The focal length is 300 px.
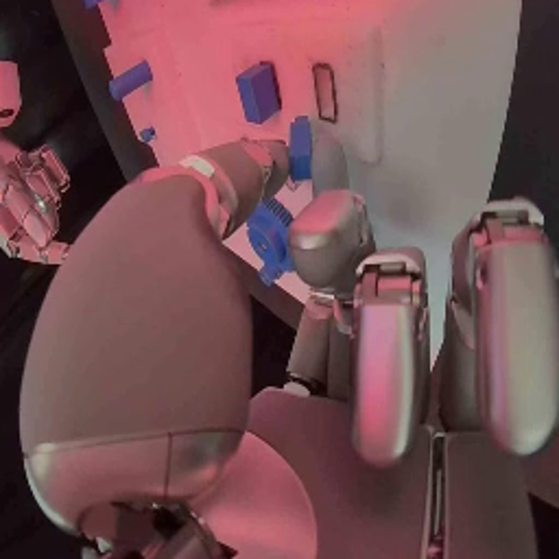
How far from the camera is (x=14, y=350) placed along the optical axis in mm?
783

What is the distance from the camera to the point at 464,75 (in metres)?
0.09

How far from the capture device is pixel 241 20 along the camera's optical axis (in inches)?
5.37

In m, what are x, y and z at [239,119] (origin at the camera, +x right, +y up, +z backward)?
(-0.028, 0.088, -0.192)

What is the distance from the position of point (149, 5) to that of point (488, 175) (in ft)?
0.81

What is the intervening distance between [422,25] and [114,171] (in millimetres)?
1227

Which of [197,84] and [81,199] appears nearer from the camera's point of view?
[197,84]

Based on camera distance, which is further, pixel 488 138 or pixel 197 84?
pixel 197 84

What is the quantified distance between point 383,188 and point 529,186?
0.07 meters

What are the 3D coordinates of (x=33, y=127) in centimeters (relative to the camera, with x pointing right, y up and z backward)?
(-81.2, 36.8, -73.0)

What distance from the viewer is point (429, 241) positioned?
143 millimetres

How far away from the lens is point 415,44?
9.0 centimetres

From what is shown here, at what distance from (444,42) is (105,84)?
45.6 centimetres

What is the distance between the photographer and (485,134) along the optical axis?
0.09 m

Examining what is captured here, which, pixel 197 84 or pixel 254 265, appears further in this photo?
pixel 254 265

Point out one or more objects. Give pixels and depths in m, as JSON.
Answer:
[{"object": "blue peg", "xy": [260, 92], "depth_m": 0.136}]

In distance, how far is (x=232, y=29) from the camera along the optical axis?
0.14 meters

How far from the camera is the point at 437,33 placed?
0.08m
